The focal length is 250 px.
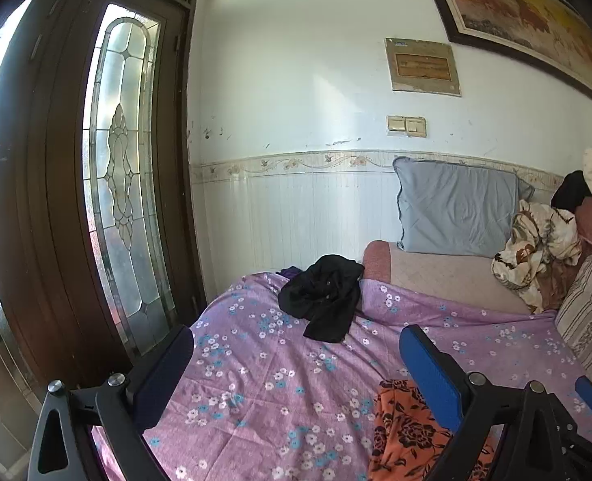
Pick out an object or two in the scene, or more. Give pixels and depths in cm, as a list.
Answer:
- glazed wooden door (93,220): 69.4 cm

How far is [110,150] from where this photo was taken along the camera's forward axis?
0.74 m

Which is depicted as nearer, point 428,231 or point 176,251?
point 428,231

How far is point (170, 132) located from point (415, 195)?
1156 mm

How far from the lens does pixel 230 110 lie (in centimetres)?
115.4

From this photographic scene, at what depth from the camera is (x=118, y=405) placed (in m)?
0.05

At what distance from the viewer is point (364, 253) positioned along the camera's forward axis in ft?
3.37

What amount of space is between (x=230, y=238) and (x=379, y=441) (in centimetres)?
120.0

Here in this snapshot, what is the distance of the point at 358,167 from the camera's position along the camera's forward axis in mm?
1042

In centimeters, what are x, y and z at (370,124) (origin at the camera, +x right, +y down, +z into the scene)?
(32.9, -51.6, 98.5)

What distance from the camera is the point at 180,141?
111.3 cm

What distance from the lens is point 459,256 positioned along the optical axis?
83.7 centimetres

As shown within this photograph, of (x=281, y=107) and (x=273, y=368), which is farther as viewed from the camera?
(x=281, y=107)

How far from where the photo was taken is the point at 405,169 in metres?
0.91

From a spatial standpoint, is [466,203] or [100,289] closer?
[100,289]

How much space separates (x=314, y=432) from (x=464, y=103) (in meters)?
1.33

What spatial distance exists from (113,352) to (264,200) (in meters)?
0.99

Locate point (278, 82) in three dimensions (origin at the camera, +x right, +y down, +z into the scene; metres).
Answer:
(-0.083, -0.782, 1.050)
